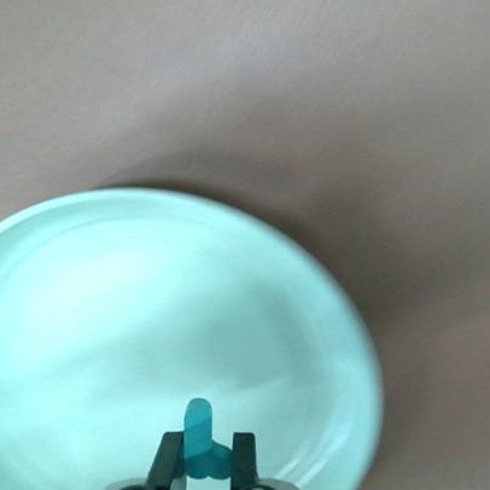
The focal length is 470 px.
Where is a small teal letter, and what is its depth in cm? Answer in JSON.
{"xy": [200, 439], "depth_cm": 15.4}
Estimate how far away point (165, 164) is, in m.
0.189
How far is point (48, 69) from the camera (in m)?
0.179
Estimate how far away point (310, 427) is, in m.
0.218
